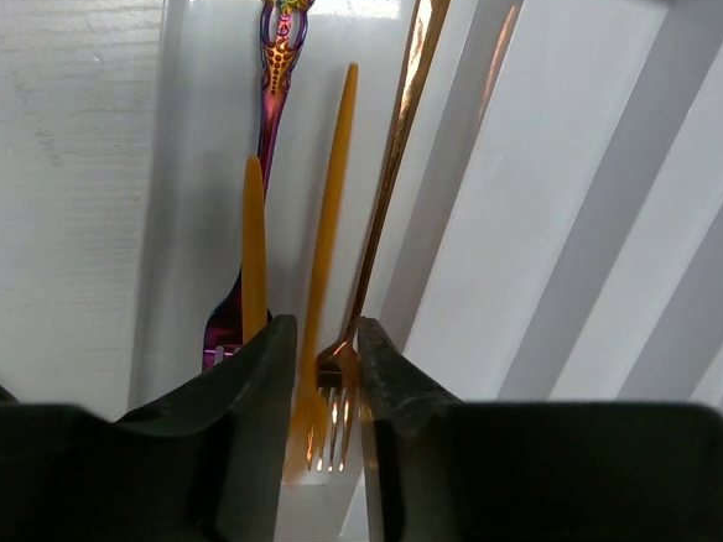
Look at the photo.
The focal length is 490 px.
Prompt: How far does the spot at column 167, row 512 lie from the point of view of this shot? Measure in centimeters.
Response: Looks like 5.4 cm.

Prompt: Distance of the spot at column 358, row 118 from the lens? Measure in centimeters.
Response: Maybe 18.3 cm.

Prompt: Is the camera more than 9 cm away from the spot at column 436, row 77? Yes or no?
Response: yes

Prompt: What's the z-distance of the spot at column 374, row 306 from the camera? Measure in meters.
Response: 0.217 m or so.

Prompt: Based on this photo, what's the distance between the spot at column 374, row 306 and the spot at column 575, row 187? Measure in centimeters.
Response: I get 10.5 cm.

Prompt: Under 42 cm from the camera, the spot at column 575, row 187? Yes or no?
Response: yes

